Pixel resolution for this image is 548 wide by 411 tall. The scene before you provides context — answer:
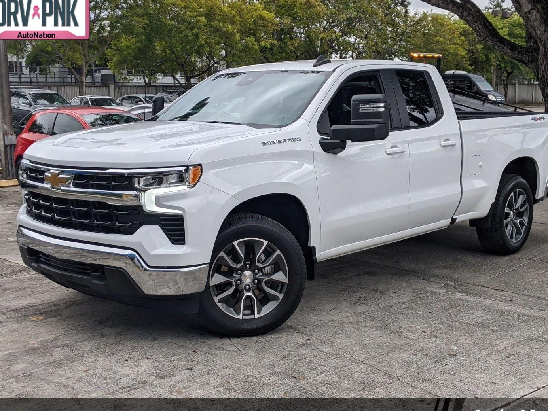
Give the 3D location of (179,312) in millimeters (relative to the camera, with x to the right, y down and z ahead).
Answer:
(-626, 711, 4756)

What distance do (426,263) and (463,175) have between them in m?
1.05

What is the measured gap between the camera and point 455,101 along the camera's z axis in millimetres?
7452

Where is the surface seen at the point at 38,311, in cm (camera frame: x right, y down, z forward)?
(-188, 84, 574)

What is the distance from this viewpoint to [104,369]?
14.6ft

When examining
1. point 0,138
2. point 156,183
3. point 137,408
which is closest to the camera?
point 137,408

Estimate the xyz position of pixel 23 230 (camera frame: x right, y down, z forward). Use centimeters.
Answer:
(-186, 19, 535)

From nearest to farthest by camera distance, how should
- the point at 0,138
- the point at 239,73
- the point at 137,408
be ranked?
the point at 137,408, the point at 239,73, the point at 0,138

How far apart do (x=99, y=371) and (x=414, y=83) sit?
383cm

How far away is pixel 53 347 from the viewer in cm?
486

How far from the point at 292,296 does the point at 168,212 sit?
113 centimetres

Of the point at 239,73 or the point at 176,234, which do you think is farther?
the point at 239,73

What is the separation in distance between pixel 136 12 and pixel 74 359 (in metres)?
36.1

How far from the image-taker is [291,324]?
537 centimetres

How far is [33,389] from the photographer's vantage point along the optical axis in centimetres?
415

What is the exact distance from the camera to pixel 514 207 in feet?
24.5

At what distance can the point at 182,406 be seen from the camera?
155 inches

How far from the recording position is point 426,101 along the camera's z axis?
6.58 m

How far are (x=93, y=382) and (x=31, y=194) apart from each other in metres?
1.75

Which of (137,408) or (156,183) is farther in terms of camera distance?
(156,183)

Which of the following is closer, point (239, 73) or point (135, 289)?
point (135, 289)

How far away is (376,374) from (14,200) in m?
9.23

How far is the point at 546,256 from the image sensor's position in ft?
24.5
